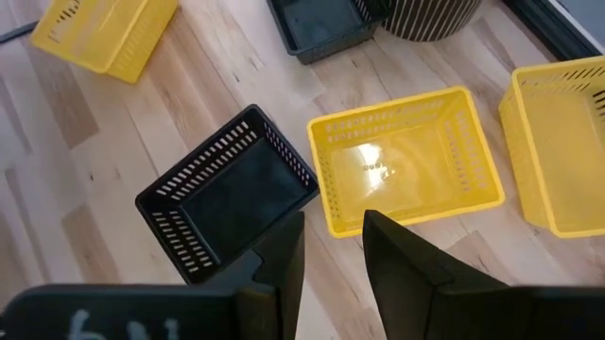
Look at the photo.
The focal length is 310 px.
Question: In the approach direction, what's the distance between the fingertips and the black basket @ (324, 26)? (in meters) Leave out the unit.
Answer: 0.315

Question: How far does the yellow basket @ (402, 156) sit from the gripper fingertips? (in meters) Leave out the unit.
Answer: 0.245

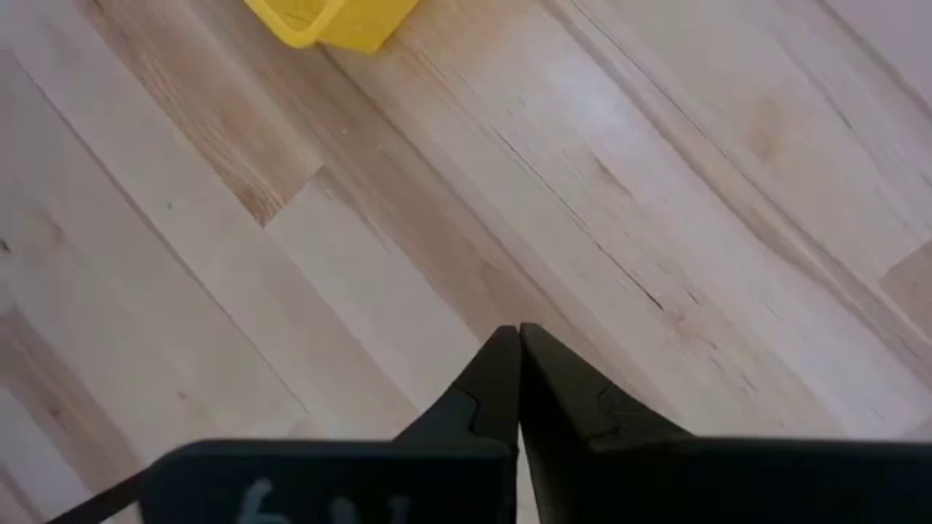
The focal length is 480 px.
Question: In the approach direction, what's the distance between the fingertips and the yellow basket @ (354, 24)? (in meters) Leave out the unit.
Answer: 0.090

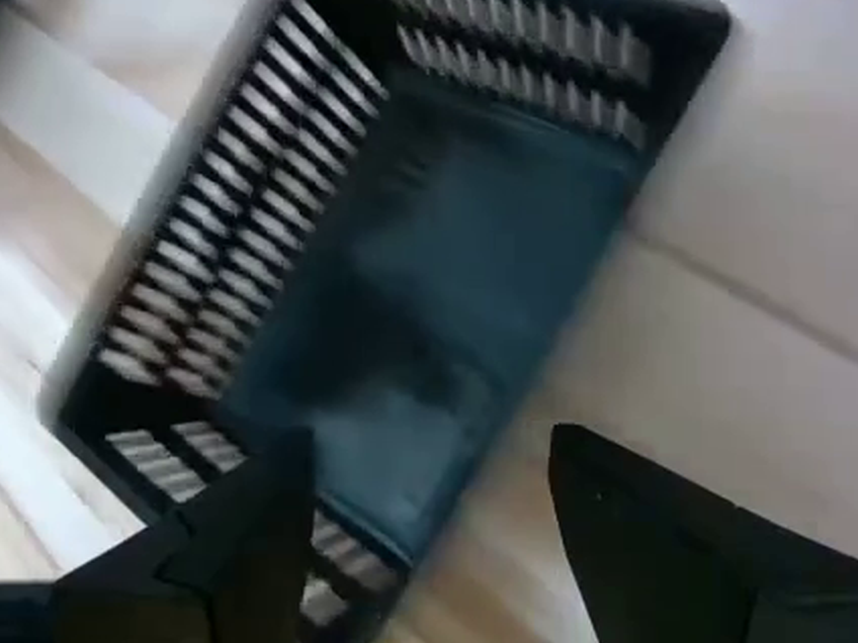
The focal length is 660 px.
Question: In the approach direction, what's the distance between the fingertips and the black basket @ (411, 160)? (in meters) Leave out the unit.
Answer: 0.119

